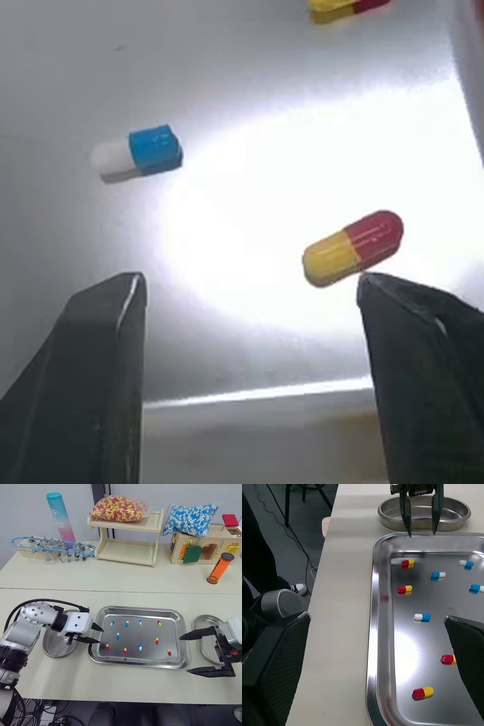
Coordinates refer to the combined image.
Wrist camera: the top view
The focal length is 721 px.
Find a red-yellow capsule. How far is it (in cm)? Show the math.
Position in the image: (352, 249)
Edge pixels: (304, 273), (403, 224)
Size in pixels = √((403 - 304)² + (273 - 224)²) = 110 px
True size ≈ 2.2 cm
Depth = focal length · true size / size in pixels = 721 · 2.2 / 110 = 14.4 cm
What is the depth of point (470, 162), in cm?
14.7
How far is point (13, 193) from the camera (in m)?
0.17
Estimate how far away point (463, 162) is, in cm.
14.7
